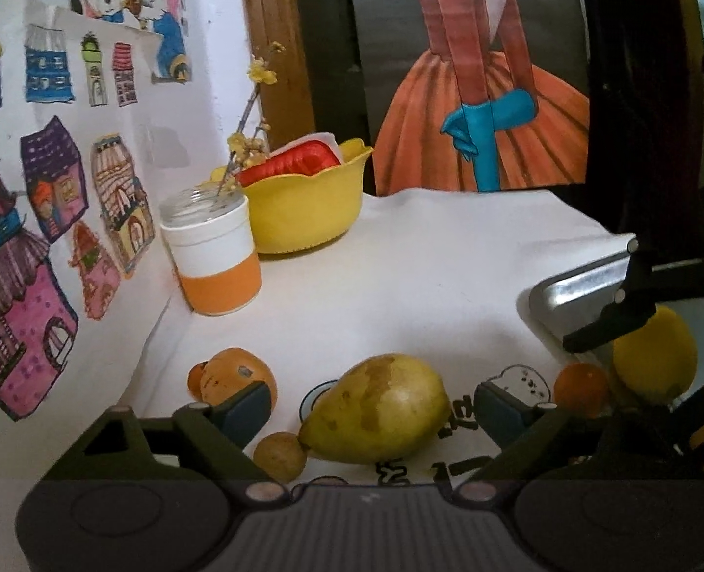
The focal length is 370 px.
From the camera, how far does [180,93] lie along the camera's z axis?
1.146ft

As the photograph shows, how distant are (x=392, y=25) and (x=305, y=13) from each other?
17.9cm

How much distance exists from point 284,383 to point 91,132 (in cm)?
22.3

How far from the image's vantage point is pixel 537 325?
0.246 m

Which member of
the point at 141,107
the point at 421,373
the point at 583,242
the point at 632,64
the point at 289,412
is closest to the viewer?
the point at 421,373

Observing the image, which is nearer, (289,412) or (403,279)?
(289,412)

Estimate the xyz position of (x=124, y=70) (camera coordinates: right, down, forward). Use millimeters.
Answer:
(-198, -186, 228)

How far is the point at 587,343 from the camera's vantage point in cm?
16.0

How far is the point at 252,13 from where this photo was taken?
0.412m

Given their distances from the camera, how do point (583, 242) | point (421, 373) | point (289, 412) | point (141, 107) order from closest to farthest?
point (421, 373), point (289, 412), point (141, 107), point (583, 242)

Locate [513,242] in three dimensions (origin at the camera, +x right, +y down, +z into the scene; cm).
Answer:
(17.7, -4.9, 37.1)

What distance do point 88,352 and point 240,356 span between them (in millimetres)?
93

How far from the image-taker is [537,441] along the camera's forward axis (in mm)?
77

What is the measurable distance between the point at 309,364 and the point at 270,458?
0.094 metres

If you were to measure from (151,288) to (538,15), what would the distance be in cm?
94.1

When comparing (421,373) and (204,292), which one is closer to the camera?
(421,373)

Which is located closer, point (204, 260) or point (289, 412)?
point (289, 412)

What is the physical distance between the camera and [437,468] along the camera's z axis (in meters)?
0.163

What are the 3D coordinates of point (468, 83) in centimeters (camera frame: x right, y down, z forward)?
(24.9, -44.9, 68.6)

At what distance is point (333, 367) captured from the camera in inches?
9.60

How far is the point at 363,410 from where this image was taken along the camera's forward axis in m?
0.151

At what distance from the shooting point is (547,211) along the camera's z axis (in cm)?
44.2

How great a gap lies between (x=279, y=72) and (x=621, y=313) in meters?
0.520
